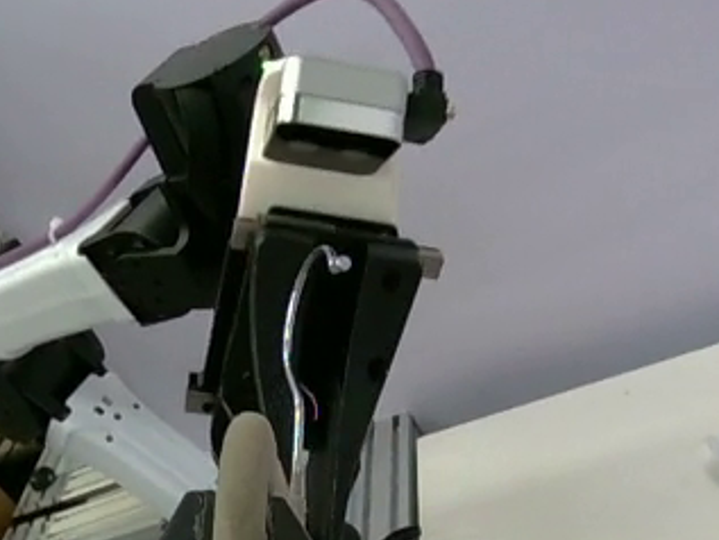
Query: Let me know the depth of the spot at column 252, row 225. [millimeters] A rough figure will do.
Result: 324 millimetres.
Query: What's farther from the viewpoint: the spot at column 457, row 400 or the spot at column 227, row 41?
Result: The spot at column 457, row 400.
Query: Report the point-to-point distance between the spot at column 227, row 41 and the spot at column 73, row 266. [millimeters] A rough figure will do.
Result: 179 millimetres.
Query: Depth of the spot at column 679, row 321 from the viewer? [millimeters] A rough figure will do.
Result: 891 millimetres.
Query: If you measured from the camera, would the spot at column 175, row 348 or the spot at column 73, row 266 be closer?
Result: The spot at column 73, row 266.
